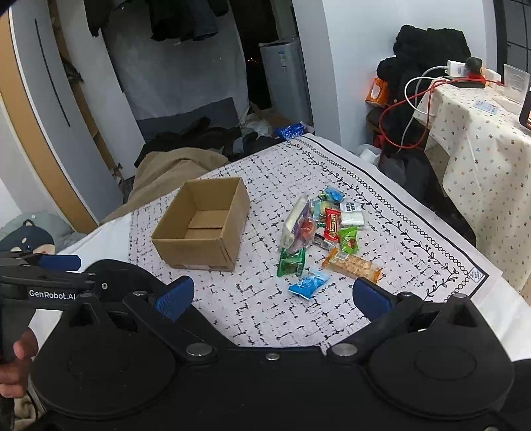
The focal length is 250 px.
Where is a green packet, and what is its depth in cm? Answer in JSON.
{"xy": [291, 262], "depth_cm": 44.6}
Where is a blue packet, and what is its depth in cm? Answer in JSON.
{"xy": [309, 283], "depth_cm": 41.4}
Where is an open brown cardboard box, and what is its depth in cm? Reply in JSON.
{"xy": [202, 224], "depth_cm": 60.9}
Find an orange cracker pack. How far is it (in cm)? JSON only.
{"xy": [353, 266], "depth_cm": 41.3}
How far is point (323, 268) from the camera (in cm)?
45.5
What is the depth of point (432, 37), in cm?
69.6
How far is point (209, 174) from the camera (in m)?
0.803
